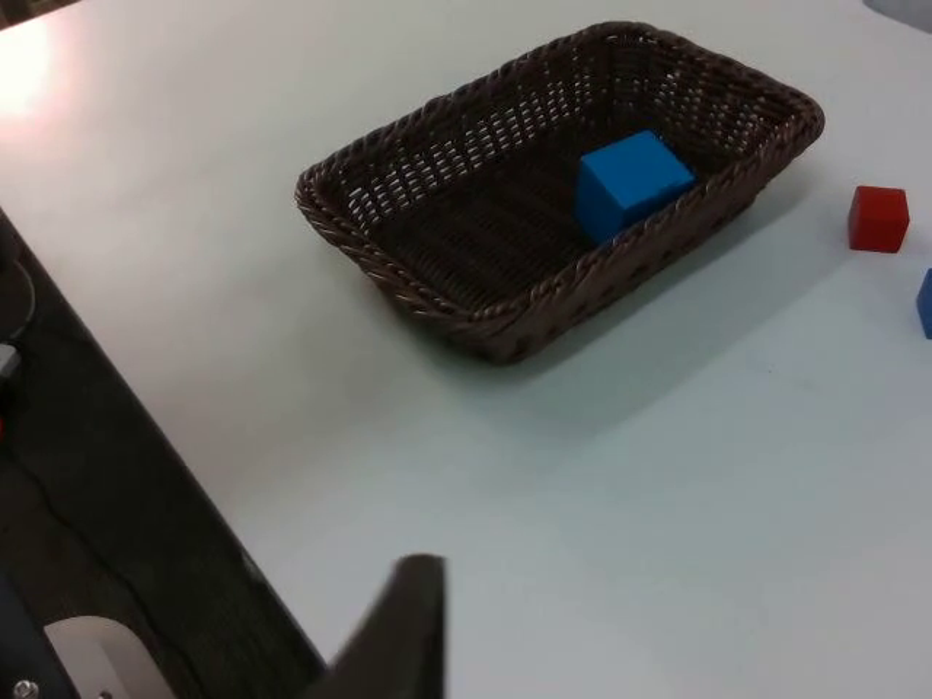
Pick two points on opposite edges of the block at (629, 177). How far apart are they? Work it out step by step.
Physical size ~ 6.8 cm
Edge pixels: (575, 213), (670, 151)
Size in pixels = sqrt((670 - 575)**2 + (213 - 151)**2) = 113 px
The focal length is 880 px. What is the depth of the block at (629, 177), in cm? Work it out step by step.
Depth = focal length * physical size / size in pixels = 880 * 6.8 / 113 = 53.0 cm
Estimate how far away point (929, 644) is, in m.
0.393
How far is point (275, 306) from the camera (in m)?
0.556
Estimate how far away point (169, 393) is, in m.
0.512
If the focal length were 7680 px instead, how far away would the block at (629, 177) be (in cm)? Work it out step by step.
Depth = focal length * physical size / size in pixels = 7680 * 6.8 / 113 = 462.2 cm
